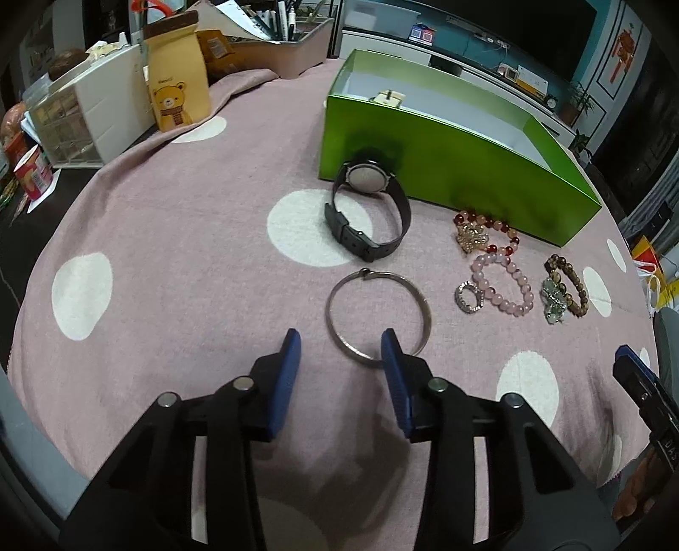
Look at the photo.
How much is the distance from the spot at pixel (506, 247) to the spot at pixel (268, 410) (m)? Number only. 0.211
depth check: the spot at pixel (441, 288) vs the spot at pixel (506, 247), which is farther spot at pixel (506, 247)
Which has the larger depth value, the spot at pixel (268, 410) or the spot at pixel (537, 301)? spot at pixel (537, 301)
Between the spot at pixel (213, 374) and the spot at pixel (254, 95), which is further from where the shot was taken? spot at pixel (254, 95)
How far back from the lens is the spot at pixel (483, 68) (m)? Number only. 1.239
